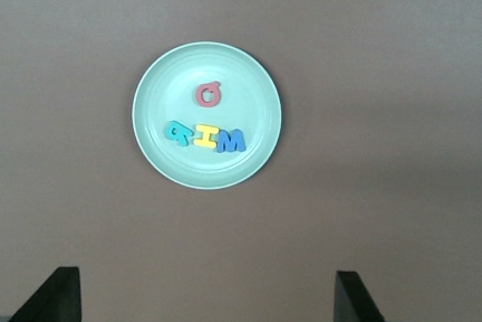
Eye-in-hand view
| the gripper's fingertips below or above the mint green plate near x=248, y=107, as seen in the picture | below |
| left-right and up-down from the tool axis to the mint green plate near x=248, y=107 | 1.1 inches to the right, 2.1 inches up |
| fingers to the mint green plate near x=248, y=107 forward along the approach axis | 17.2 inches |
